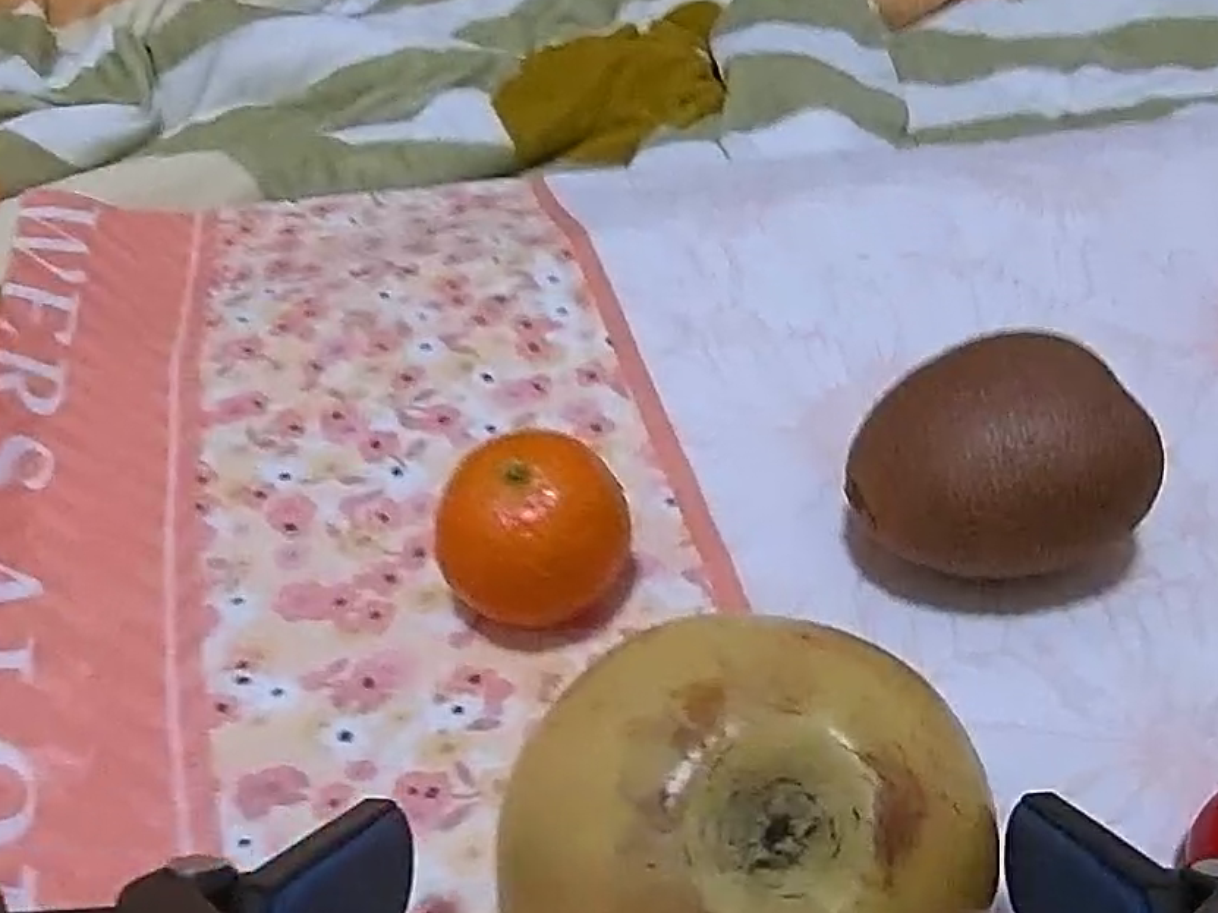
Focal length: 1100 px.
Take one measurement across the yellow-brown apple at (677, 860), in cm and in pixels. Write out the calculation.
Physical size ≈ 6.6 cm
Edge pixels: (497, 860), (997, 860)
Apparent size = 997 - 497 = 500 px
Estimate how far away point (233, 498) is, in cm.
23.1
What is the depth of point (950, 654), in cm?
21.1
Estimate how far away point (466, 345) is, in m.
0.262
